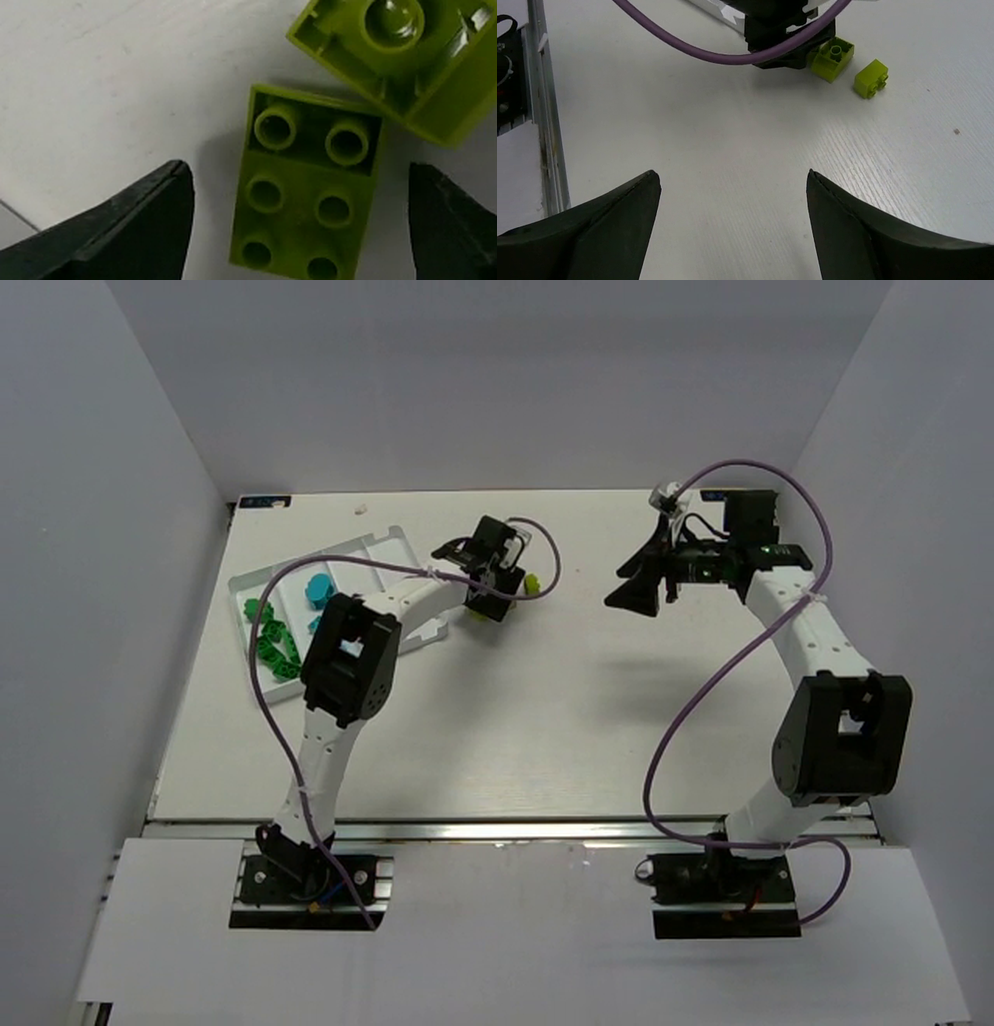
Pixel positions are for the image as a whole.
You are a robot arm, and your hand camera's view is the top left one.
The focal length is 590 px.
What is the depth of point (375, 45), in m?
0.120
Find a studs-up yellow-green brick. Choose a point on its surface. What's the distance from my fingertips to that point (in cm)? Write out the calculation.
Where the fingertips would meet: pixel (298, 176), depth ≈ 14.9 cm
Studs-up yellow-green brick: pixel (306, 183), depth ≈ 13.5 cm
Ahead = object depth - fingertip depth = 13.5 - 14.9 = -1.4 cm
Right of the fingertips ≈ 0.2 cm
Down from the fingertips ≈ 0.0 cm
Straight-line distance = √(ahead² + right² + down²) = √((-1.4)² + 0.2² + 0.0²) = 1.4 cm
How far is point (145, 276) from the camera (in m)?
0.110
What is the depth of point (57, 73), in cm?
15.9
